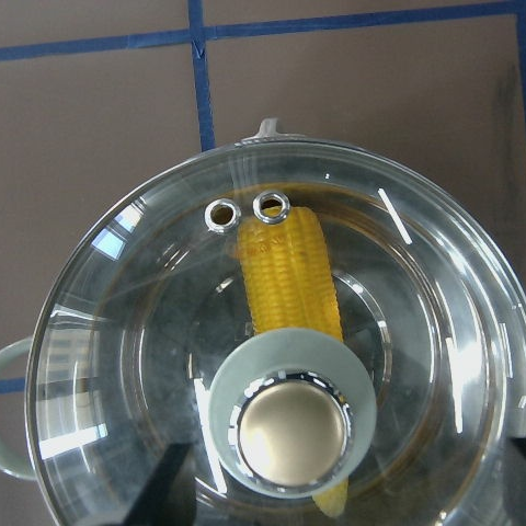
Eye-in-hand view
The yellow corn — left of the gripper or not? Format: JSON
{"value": true}
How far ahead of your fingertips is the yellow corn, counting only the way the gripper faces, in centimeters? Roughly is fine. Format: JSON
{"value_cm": 12}
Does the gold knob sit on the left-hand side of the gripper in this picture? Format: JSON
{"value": true}
